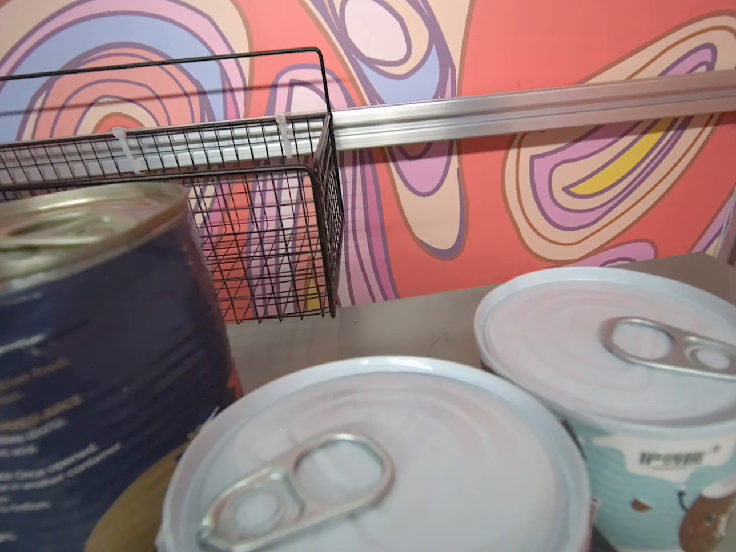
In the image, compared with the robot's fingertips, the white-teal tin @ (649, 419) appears higher.
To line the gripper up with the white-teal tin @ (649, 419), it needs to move 2.3 inches right.
